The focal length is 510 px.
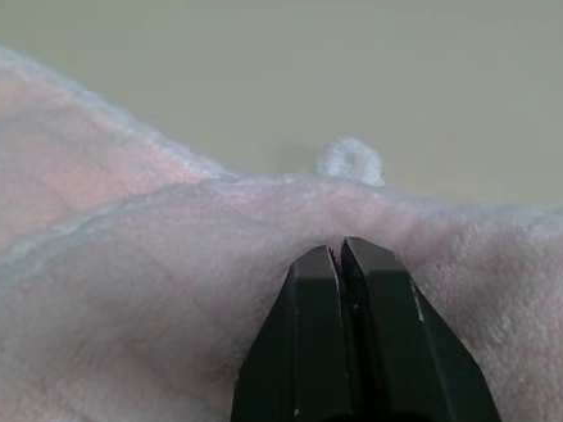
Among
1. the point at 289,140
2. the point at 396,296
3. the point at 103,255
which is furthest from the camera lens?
the point at 289,140

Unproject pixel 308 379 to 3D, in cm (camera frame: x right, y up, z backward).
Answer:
(0.3, -2.0, -6.0)

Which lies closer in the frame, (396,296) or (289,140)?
(396,296)

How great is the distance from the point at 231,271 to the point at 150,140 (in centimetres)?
4.5

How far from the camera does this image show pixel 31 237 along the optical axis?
3.90 inches

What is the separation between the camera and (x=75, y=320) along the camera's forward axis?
83 mm

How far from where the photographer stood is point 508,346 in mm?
73

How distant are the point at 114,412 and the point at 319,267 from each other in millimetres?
38

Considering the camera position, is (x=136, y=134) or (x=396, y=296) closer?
(x=396, y=296)

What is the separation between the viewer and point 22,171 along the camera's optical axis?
0.112 metres

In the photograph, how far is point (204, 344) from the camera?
0.084 m

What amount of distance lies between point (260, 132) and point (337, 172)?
0.136 feet

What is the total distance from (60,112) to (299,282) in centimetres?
8.7

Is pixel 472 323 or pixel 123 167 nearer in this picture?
pixel 472 323

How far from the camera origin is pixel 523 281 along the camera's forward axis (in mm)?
80

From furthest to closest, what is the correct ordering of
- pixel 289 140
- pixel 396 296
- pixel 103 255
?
pixel 289 140 → pixel 103 255 → pixel 396 296

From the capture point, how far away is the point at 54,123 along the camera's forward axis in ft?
0.406

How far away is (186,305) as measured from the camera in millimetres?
88

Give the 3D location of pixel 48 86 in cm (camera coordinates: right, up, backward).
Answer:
(-6.2, 3.3, -13.7)

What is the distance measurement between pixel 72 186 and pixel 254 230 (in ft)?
0.137

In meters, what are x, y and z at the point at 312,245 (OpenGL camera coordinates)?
(0.006, -0.007, -0.100)

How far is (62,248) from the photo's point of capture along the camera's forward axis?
0.095 m

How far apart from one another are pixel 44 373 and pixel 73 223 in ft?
0.113
